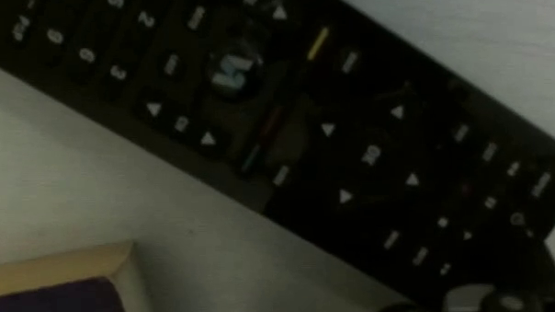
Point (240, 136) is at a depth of sixteen centimetres.
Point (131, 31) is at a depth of sixteen centimetres.
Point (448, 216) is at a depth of sixteen centimetres.
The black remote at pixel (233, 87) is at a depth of sixteen centimetres.
